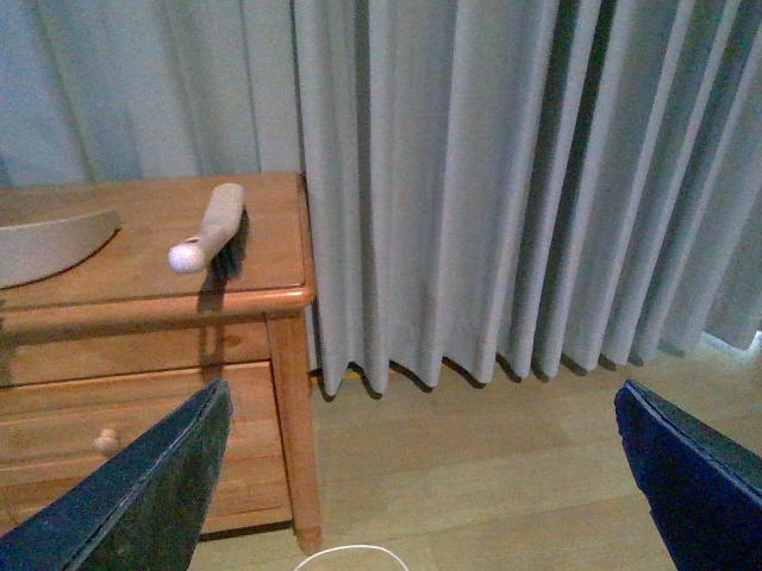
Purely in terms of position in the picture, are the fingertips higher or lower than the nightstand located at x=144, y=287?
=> Lower
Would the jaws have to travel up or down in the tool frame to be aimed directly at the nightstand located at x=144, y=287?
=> Down
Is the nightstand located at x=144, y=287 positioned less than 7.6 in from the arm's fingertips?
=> No
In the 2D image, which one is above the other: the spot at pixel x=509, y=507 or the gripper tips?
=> The gripper tips
